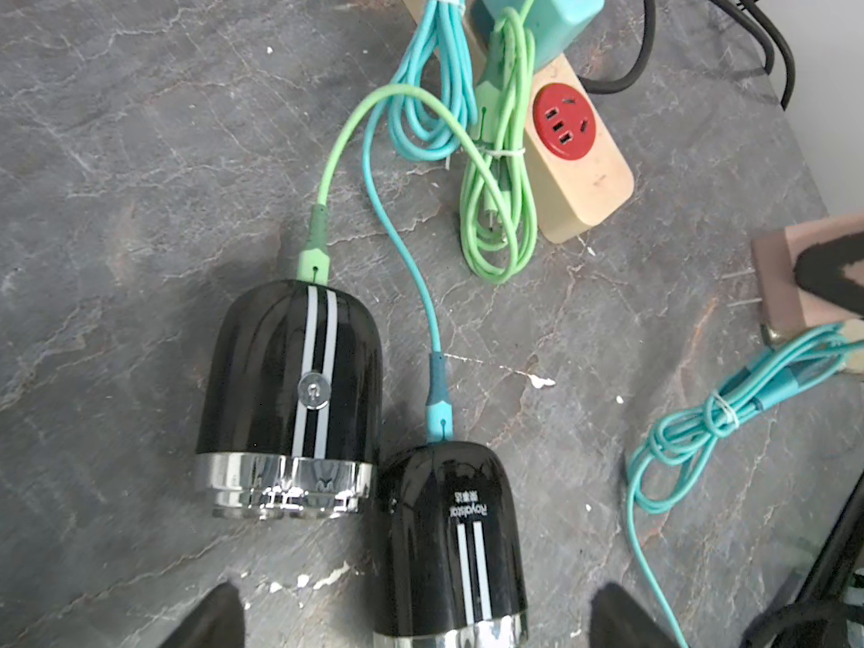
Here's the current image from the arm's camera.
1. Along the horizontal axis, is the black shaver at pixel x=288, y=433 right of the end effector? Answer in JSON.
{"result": false}
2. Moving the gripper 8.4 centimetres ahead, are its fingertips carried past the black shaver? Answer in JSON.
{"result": true}
